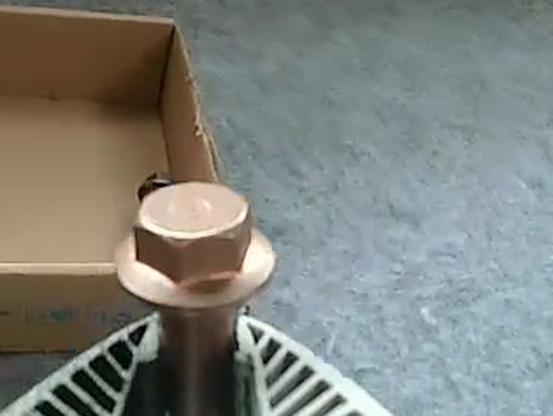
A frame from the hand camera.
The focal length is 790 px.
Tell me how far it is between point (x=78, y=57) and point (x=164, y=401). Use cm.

My estimate is 30 cm.

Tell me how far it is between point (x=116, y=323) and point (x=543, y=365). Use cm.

My estimate is 20 cm.

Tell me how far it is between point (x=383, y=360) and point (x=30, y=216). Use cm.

My estimate is 17 cm.

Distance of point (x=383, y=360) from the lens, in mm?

352 mm from the camera.

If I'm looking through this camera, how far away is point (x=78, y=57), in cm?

Around 39 cm.

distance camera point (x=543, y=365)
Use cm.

It's about 38 cm away.

